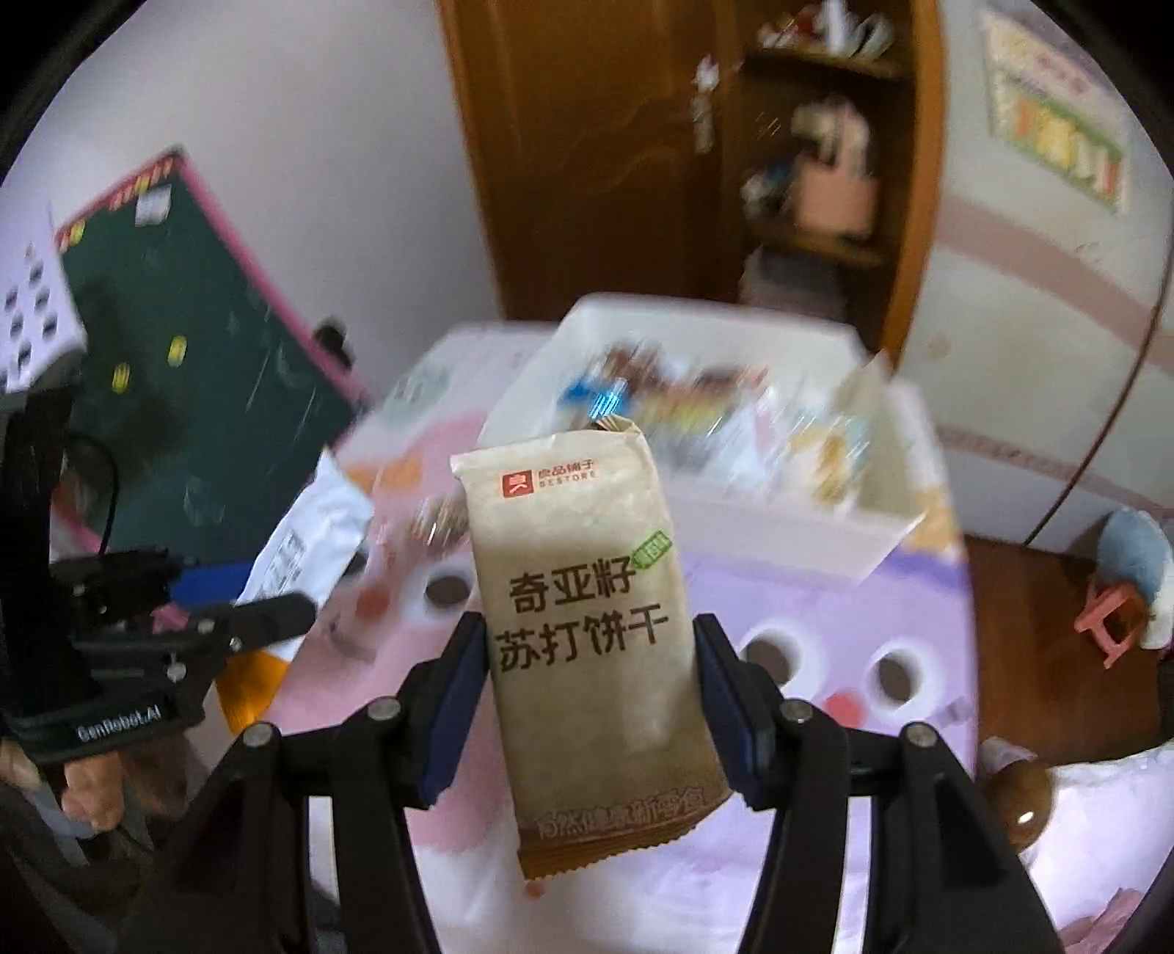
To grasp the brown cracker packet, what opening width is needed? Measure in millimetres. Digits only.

52

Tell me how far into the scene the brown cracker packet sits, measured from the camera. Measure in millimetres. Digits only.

109

